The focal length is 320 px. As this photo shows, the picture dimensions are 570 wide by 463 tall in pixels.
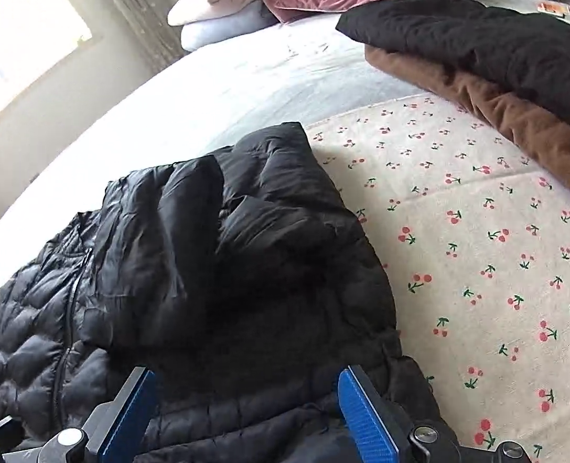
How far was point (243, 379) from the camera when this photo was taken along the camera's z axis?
0.17 metres

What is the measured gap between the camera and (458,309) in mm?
183

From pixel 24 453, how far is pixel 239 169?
26.3cm

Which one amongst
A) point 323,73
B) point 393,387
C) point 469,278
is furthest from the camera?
point 323,73

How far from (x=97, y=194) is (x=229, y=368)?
0.48 m

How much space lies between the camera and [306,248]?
0.690 ft

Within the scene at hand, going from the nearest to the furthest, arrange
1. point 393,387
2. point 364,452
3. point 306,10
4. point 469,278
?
point 364,452
point 393,387
point 469,278
point 306,10

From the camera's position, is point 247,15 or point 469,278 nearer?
point 469,278

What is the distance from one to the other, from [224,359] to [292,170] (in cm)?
15.5

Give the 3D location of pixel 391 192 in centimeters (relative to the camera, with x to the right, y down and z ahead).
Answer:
(9.3, -3.6, 27.2)

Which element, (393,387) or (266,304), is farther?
(266,304)

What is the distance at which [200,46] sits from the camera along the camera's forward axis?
1359mm

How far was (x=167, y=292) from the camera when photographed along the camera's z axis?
19.3 cm

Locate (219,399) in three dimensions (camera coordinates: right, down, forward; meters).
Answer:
(-0.038, 0.099, 0.170)

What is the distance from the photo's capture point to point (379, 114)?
14.65 inches

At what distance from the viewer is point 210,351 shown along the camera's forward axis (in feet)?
0.64

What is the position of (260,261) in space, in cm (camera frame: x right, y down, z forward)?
(-1.5, 1.9, 20.8)

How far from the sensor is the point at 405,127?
0.34m

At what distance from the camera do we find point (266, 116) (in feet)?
1.55

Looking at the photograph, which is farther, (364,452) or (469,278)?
(469,278)

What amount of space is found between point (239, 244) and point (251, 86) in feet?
1.66

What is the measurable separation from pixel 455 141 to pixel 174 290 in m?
0.29

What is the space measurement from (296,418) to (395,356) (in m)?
0.06
